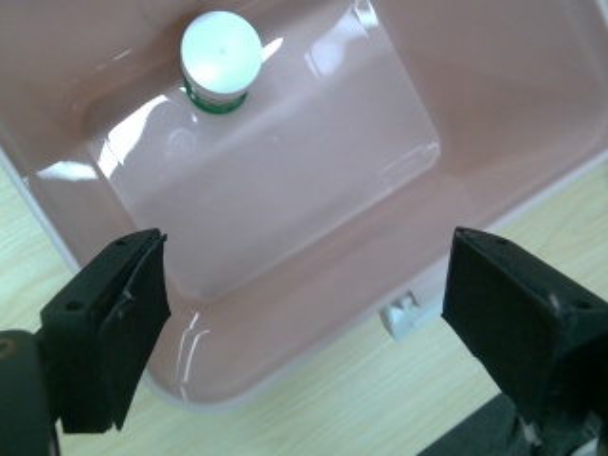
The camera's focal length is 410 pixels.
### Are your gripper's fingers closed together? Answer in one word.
No

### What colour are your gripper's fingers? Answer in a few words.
Black

### As seen in the photo, which lies farther from the camera: the bottle at pixel column 221, row 59 or the box floor at pixel column 272, row 190? Reply in plain English.
Between the bottle at pixel column 221, row 59 and the box floor at pixel column 272, row 190, the object deeper in the scene is the box floor.

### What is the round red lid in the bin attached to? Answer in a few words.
The lid is white, not red; it's on a small green container.

